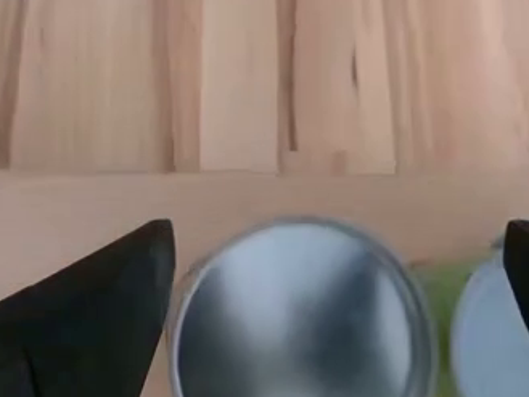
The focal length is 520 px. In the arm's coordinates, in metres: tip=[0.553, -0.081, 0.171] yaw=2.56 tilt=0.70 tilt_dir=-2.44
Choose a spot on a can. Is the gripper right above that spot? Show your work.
Can: pixel (299, 331)
Where the gripper would land: (312, 253)
Gap right in the image ≈ -0.003 m
Gap up in the image ≈ -0.020 m
Image right, in the arm's axes = (cos(yaw), sin(yaw)) = (cos(2.56), sin(2.56)) = (-0.836, 0.549)
Image up, in the arm's axes = (-sin(yaw), cos(yaw)) = (-0.549, -0.836)
Move = gap right × image right + gap up × image up = -0.003 × (-0.836, 0.549) + (-0.020) × (-0.549, -0.836) = (0.013, 0.015) m
New position = tip + move = (0.553, -0.081) + (0.013, 0.015) = (0.566, -0.066) m
Distance to move = √(0.013² + 0.015²) = 0.01985 m
Lined up (within 0.02 m)? 0.01985 < 0.02, so yes
